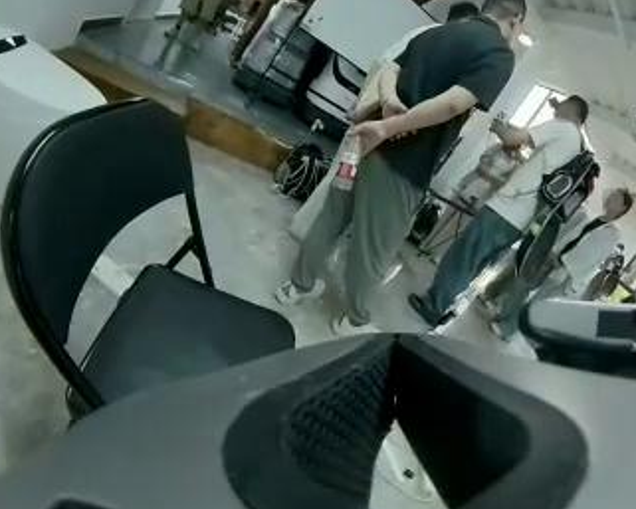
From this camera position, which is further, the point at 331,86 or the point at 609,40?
the point at 331,86

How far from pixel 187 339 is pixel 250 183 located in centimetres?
175.0

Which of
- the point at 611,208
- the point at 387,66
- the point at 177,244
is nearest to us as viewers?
the point at 387,66

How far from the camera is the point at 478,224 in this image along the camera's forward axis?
1725 mm

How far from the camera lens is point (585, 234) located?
1876mm

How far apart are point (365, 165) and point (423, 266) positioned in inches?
73.62

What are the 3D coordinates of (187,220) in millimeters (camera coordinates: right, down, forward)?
(-686, -156, 1569)

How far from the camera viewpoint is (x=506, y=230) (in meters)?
1.627

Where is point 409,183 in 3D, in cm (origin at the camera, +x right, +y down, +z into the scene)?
(33.6, -26.2, 105.3)

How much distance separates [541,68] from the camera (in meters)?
2.363

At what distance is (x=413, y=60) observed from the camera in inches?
38.60

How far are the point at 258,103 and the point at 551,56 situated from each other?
3481 millimetres

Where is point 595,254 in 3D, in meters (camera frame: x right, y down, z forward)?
(2.256, 0.123, 1.840)

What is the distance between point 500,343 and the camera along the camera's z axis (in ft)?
7.136

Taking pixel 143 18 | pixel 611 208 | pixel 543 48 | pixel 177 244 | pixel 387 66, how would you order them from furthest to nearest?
1. pixel 143 18
2. pixel 543 48
3. pixel 611 208
4. pixel 177 244
5. pixel 387 66

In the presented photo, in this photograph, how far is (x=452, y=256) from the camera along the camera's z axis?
186.6cm

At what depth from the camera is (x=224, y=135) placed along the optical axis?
2.288 metres

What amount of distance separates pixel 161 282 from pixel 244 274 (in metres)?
0.813

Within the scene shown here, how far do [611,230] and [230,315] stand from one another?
2793 mm

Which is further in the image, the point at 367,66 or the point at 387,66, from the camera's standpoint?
the point at 367,66

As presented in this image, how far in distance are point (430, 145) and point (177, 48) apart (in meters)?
3.413

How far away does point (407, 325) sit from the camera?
1.848 m
